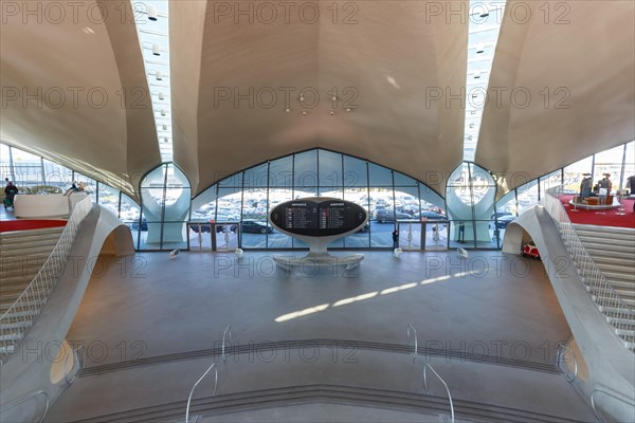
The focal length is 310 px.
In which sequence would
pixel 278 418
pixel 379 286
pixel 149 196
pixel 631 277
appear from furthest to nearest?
1. pixel 149 196
2. pixel 379 286
3. pixel 631 277
4. pixel 278 418

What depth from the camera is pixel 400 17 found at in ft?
31.1

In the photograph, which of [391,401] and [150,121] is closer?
[391,401]

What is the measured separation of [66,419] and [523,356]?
990cm

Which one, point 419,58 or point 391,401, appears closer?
point 391,401

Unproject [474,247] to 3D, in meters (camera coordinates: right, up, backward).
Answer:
(9.52, -2.21, -19.00)

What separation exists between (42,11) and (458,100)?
1410cm

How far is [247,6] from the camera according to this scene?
914cm

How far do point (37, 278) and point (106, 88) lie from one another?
7445 mm

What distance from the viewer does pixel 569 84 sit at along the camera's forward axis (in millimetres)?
11867

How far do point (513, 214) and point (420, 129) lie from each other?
33.2 feet

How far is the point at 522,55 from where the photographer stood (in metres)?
10.8

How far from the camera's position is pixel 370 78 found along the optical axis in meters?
12.9

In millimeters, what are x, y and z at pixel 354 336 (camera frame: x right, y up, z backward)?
(988, -3394, -8484)

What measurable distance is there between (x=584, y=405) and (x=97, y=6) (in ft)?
48.4

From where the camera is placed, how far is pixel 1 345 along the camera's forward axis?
21.3 ft

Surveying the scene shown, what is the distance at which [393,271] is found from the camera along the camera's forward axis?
1441cm

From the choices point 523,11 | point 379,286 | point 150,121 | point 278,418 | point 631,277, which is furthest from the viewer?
point 150,121

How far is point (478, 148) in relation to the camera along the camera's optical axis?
1820 cm

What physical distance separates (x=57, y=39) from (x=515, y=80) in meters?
15.6

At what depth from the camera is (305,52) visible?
12141 mm

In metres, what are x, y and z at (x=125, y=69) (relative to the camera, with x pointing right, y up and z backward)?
(-6.95, 5.15, -11.34)

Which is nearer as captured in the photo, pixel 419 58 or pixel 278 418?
pixel 278 418
